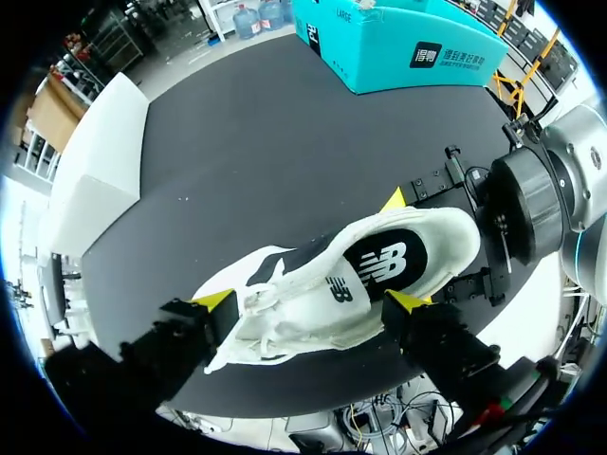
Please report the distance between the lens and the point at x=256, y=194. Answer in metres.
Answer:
0.241m
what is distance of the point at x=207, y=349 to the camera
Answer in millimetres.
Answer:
63mm
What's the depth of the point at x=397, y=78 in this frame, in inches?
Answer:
9.1in
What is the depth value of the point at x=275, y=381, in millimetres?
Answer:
194mm
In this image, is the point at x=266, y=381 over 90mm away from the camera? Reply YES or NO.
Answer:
YES
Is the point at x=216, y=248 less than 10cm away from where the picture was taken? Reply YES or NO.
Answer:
NO
